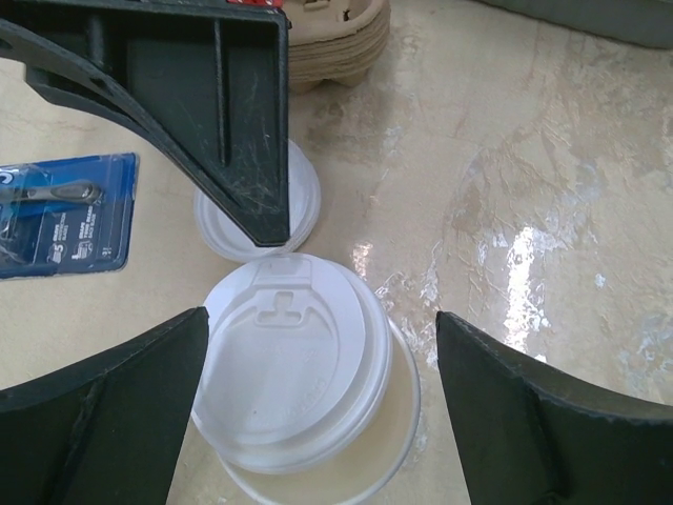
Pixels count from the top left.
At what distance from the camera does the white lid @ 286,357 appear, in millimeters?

158 mm

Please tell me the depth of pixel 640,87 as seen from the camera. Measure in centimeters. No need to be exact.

31 cm

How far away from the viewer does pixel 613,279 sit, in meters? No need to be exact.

0.27 m

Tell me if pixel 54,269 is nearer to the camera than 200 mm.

no

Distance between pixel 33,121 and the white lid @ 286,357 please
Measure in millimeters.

369 mm

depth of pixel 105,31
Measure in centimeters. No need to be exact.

14 cm

